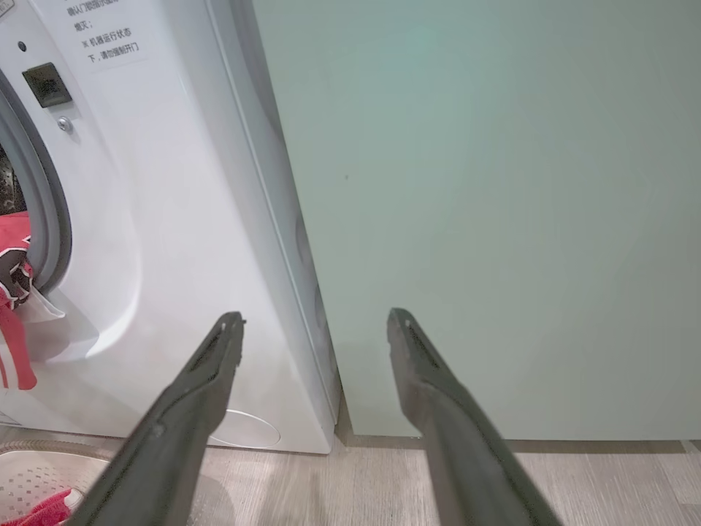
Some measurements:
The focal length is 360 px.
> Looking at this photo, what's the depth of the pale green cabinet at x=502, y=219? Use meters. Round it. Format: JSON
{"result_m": 0.22}
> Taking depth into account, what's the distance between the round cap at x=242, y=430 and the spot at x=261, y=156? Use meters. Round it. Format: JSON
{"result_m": 0.35}
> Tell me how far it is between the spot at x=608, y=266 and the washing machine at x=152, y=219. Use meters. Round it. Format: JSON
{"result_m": 0.29}
